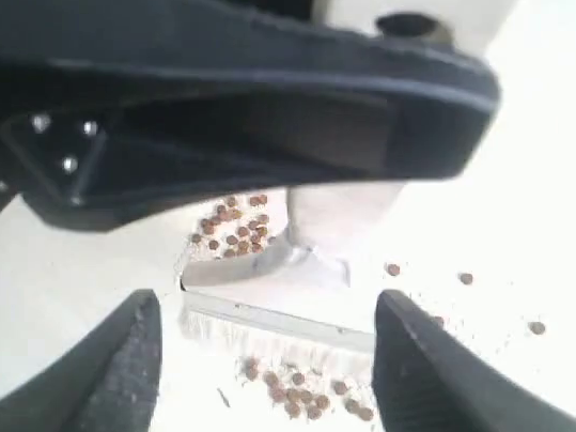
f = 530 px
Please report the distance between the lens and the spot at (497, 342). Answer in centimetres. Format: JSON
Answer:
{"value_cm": 34.4}
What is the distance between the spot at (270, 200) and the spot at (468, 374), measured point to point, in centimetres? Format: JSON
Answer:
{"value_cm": 33.7}
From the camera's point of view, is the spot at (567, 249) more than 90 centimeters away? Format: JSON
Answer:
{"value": false}
